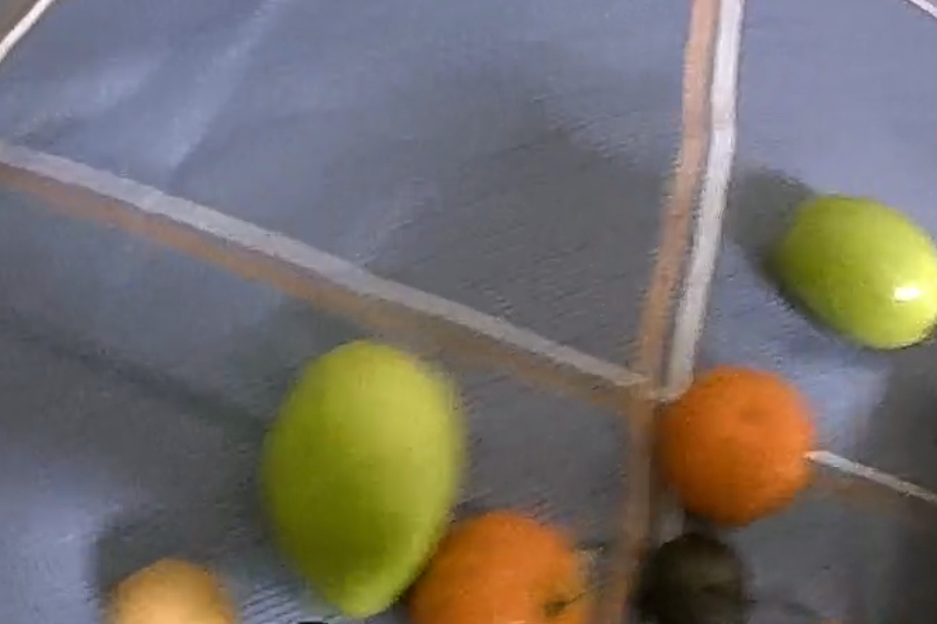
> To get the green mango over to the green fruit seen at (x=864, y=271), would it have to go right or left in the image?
right
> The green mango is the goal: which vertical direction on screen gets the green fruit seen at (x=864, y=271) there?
down
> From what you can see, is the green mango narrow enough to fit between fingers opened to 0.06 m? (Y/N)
Y
